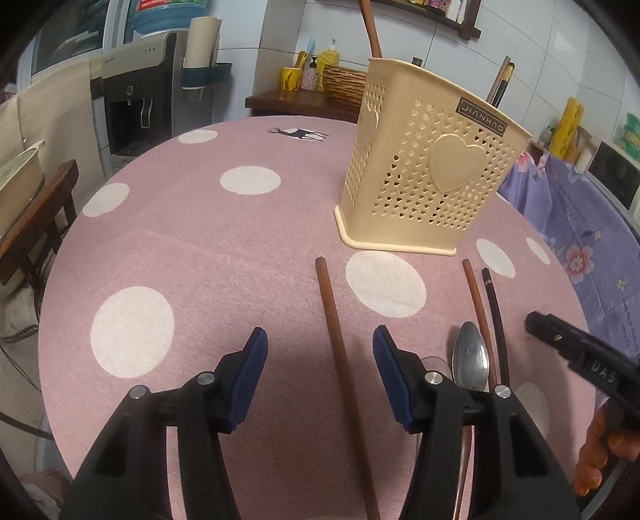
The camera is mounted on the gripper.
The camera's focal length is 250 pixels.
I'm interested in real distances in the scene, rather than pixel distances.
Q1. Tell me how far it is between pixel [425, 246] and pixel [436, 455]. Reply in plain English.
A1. The 3D distance between pixel [425, 246] and pixel [436, 455] comes to 20.9 centimeters.

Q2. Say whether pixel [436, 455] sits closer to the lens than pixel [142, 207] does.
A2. yes

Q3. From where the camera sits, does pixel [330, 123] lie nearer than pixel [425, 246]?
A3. no

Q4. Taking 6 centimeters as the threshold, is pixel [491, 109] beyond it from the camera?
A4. yes

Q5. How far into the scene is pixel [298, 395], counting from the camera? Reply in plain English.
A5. From the viewpoint of this photo, pixel [298, 395] is 12.3 centimeters away.

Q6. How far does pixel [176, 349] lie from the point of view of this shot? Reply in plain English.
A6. Pixel [176, 349] has a depth from the camera of 12.4 centimeters.

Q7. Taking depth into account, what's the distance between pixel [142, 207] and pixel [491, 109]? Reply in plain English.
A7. Measured in 3D, the distance from pixel [142, 207] to pixel [491, 109] is 31.9 centimeters.

